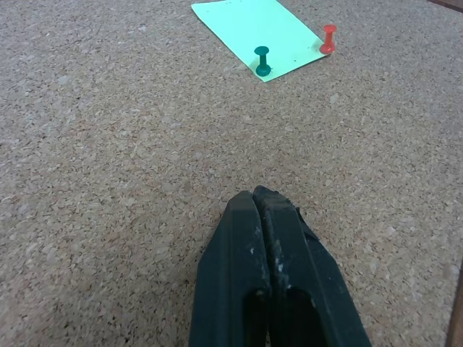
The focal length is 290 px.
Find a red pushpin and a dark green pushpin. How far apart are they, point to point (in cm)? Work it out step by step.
Red pushpin: at (327, 37), depth ≈ 14.8 cm
Dark green pushpin: at (262, 61), depth ≈ 14.0 cm
Difference across the image ≈ 3.9 cm
Depth difference = 14.8 - 14.0 = 0.8 cm
Total distance = √(difference across the image² + depth difference²) = √(3.9² + 0.8²) = 4.0 cm
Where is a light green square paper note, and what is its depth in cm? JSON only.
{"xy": [257, 32], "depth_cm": 16.2}
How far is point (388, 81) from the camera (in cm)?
15.0
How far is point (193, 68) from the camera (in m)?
0.142
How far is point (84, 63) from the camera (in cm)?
13.8
